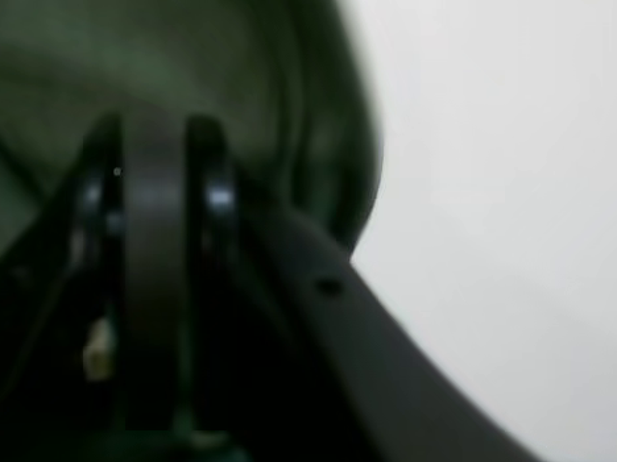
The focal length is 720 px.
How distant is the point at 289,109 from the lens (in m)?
0.140

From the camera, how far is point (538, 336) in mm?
162

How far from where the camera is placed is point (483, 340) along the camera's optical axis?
0.528 ft

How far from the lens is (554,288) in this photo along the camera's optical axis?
0.160 meters

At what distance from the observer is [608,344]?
164 mm

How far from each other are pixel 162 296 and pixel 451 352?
84mm

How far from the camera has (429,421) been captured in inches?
2.61

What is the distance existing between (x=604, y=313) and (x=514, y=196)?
32 millimetres

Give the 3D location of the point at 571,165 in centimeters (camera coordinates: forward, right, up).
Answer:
(15.5, 5.0, 1.3)

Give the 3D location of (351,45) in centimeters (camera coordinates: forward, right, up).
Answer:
(14.4, 0.7, 3.6)

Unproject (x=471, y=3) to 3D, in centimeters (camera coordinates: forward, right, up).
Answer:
(14.6, 3.0, 4.3)

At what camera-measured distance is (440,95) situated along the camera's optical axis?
149 mm

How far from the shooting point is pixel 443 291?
15.7cm

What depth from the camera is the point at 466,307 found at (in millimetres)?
159
